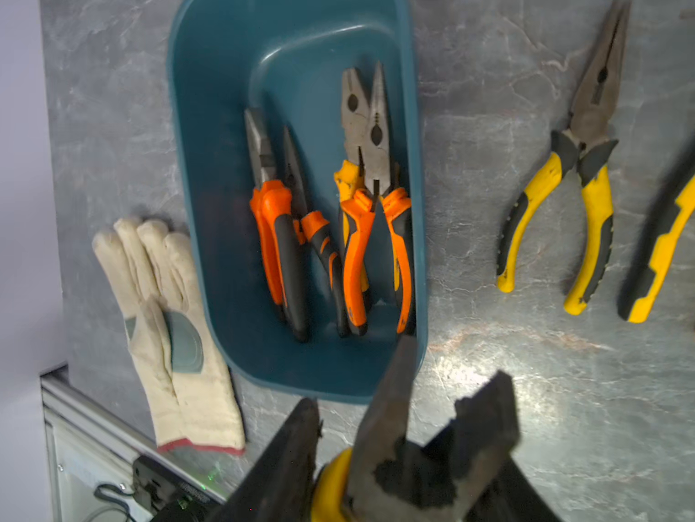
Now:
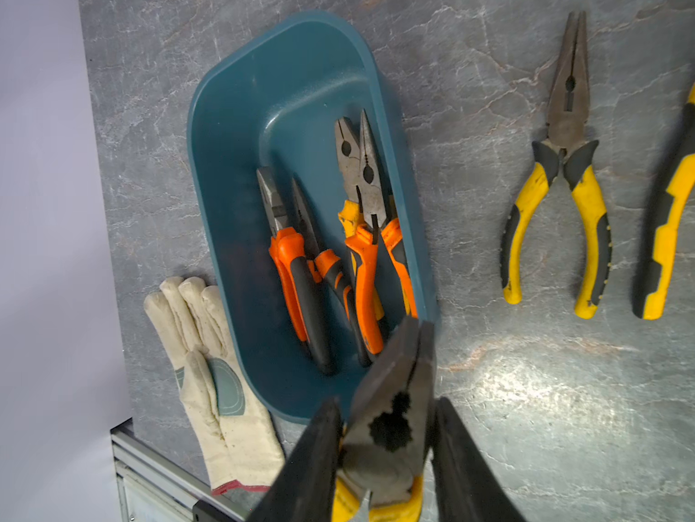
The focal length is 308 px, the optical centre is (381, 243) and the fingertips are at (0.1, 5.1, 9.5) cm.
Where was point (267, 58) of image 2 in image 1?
out of view
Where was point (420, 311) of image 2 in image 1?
[417, 292]
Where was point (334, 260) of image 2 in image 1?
[322, 223]
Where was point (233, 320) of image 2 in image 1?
[204, 272]
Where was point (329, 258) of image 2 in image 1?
[317, 220]
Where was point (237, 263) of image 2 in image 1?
[212, 211]
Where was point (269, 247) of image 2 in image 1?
[250, 199]
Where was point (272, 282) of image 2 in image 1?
[249, 237]
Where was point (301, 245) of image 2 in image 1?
[288, 201]
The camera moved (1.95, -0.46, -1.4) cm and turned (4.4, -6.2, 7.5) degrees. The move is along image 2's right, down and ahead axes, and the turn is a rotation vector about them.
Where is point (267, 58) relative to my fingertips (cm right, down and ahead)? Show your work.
In image 1: out of view, so can't triangulate
Estimated depth ~ 20.8 cm
Right of the camera ~ -7.7 cm
Down from the camera ~ -11.6 cm
From the fingertips = (right, down, depth) - fingertips = (-7.7, -11.6, 20.8) - (0.1, 5.1, 9.5) = (-7.8, -16.7, 11.3) cm
Is that point where the fingertips would close? no
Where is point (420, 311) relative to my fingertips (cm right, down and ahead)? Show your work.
In image 1: (417, 292)
Lens distortion: small
Corrected for the turn = (417, 292) rotated by (-4.4, 6.2, -7.5) degrees = (460, 310)
Shift in x = 460 - 420 = 40 px
Pixels from centre = 460 - 381 = 79 px
Depth = (focal length * move right - pixels from centre * move ahead) / shift = (308 * 1.95 - 79 * (-1.4)) / 40 = (600.6 - (-110.6)) / 40 = 711.2 / 40 = 17.8 cm
Right of the camera ~ 2.3 cm
Down from the camera ~ 3.7 cm
From the fingertips = (right, down, depth) - fingertips = (2.3, 3.7, 17.8) - (0.1, 5.1, 9.5) = (2.2, -1.4, 8.3) cm
Is that point where the fingertips would close? no
